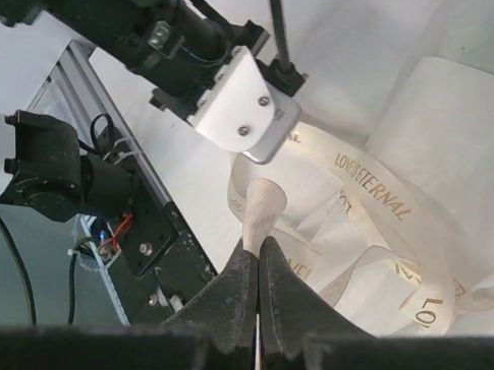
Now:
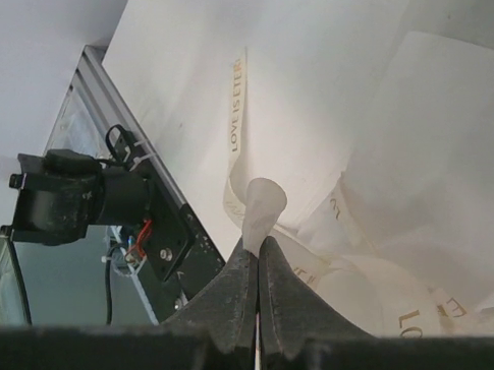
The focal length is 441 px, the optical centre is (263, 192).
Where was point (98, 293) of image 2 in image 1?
[57, 287]
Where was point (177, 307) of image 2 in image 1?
[154, 302]
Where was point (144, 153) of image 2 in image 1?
[128, 150]
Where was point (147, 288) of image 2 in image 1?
[117, 282]
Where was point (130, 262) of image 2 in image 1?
[102, 256]
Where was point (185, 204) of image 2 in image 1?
[170, 202]
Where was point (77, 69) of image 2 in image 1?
[59, 62]
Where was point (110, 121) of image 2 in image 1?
[92, 114]
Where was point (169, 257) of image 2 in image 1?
[149, 252]
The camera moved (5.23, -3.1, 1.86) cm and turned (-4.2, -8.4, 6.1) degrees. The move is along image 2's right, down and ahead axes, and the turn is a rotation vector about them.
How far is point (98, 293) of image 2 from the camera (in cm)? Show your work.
Match in image 1: (57, 287)
Lens distortion: small
Corrected for the turn = (57, 287) rotated by (4.2, 8.4, -6.1) degrees = (142, 266)
Disparity in x = 142 − 98 = 44 px
Pixels from centre = 142 − 263 = -121 px
Depth = (focal length × move right − pixels from centre × move ahead) ÷ disparity = (441 × 5.23 − (-121) × 1.86) ÷ 44 = (2306.43 − (-225.06)) ÷ 44 = 2531.49 ÷ 44 = 57.5 cm
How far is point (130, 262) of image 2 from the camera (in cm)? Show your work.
Match in image 1: (102, 256)
Lens distortion: small
Corrected for the turn = (102, 256) rotated by (4.2, 8.4, -6.1) degrees = (179, 234)
Disparity in x = 179 − 130 = 49 px
Pixels from centre = 179 − 263 = -84 px
Depth = (focal length × move right − pixels from centre × move ahead) ÷ disparity = (441 × 5.23 − (-84) × 1.86) ÷ 49 = (2306.43 − (-156.24)) ÷ 49 = 2462.67 ÷ 49 = 50.3 cm
